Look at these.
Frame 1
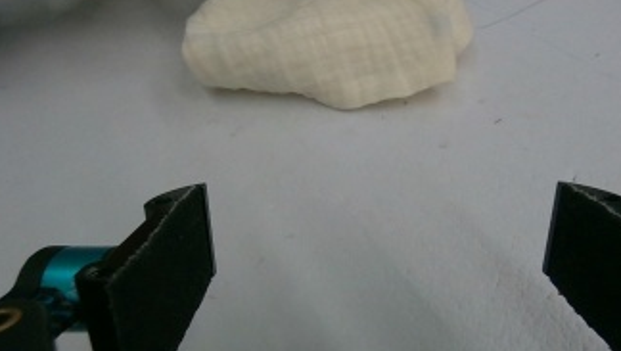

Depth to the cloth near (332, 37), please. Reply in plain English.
The cloth near (332, 37) sits about 18.9 cm away.
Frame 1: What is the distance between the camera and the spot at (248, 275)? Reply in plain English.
About 14.5 cm.
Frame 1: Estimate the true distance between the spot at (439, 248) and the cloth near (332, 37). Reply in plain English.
Best guess: 10.4 cm.
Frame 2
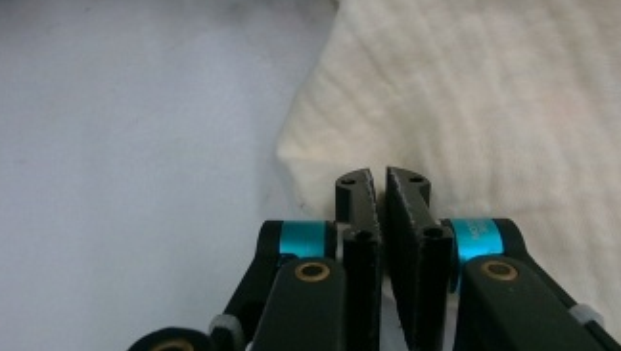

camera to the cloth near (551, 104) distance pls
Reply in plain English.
The camera is 12.2 cm from the cloth near (551, 104).
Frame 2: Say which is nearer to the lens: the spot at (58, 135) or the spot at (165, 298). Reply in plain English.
Closer: the spot at (165, 298)
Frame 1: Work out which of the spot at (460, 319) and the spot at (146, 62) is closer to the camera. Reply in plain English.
The spot at (460, 319) is nearer.
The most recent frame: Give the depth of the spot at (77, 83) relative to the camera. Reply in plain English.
The camera is 17.6 cm from the spot at (77, 83).
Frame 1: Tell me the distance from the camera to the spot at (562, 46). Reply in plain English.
It's roughly 22.7 cm from the lens.
